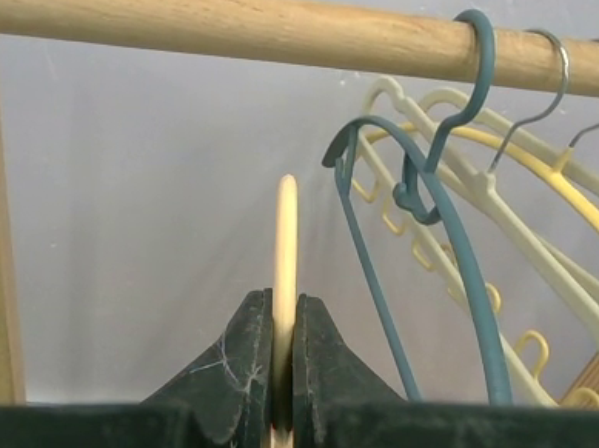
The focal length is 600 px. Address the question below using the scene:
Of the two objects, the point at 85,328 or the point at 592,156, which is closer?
the point at 592,156

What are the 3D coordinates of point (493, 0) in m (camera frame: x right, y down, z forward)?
(0.166, -0.191, 0.524)

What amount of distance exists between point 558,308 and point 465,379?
14.8cm

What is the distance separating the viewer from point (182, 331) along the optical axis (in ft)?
2.288

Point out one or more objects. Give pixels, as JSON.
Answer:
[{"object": "cream hanger", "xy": [285, 254]}]

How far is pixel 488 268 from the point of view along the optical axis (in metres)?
0.678

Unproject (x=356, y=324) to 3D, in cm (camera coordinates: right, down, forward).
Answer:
(6.7, 11.9, 71.2)

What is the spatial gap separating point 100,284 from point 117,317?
0.165 ft

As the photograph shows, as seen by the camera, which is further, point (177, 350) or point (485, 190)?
point (177, 350)

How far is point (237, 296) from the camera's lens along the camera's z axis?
676 mm

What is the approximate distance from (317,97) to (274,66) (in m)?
0.049

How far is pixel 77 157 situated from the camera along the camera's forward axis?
22.56 inches

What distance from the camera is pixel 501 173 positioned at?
0.615 m

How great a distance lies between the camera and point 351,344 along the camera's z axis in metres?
0.728

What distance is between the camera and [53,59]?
1.714 feet

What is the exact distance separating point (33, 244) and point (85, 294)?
0.266 ft

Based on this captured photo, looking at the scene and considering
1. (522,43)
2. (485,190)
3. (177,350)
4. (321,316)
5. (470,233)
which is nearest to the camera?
(321,316)

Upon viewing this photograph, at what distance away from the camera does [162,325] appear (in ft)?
2.267
